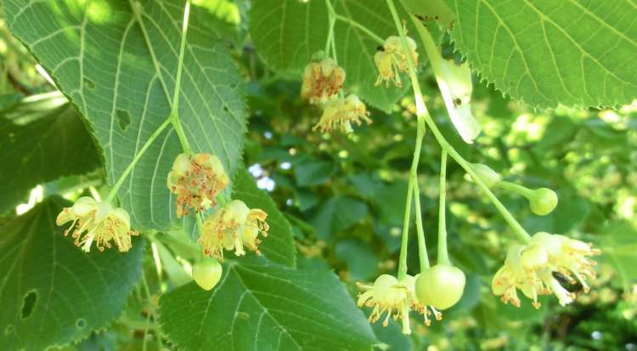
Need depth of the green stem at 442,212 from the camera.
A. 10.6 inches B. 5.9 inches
B.
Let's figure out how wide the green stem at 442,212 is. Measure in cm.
0.1 centimetres
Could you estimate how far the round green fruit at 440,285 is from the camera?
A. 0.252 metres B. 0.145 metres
B.
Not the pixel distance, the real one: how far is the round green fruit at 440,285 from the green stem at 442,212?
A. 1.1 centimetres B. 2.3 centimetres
A.
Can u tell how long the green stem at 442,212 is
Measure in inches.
0.6 inches
